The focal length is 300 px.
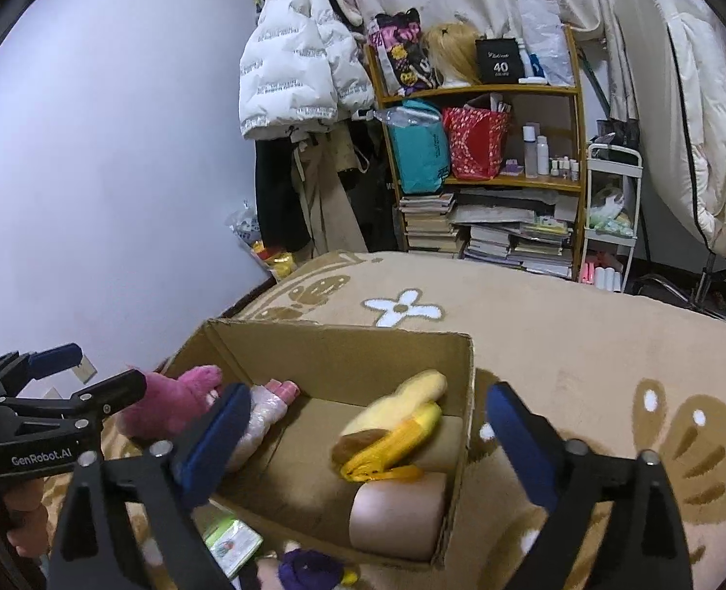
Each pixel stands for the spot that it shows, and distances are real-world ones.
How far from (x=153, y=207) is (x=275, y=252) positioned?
1.767 ft

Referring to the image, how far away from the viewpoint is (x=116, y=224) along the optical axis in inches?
31.05

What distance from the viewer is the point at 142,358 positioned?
94.6 centimetres

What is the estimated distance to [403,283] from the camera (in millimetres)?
466

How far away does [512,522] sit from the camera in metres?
0.158

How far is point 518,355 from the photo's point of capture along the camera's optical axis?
0.969 feet

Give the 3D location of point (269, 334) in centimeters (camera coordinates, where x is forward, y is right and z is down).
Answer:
(24.8, -8.1, 3.4)

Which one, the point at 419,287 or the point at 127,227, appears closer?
the point at 419,287

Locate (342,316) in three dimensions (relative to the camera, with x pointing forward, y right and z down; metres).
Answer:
(0.417, -0.029, 0.030)

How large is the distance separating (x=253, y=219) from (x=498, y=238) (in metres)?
0.945

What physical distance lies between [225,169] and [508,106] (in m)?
1.117

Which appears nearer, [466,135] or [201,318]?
[466,135]

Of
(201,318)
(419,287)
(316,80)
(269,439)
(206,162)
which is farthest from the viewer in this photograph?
(201,318)

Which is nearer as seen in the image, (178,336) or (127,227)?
(127,227)

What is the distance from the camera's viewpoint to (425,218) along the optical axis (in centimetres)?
106.8

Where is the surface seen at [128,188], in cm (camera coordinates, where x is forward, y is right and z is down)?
(79.2, -85.1, -38.8)

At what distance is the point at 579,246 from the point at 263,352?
101.8cm

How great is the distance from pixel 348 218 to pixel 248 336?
932mm

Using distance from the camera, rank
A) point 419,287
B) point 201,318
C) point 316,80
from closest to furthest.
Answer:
point 419,287 < point 316,80 < point 201,318

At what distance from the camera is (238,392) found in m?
0.097

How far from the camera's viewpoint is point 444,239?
1.088m

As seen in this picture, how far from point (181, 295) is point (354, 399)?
1.074 meters

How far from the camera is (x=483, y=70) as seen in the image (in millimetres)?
705
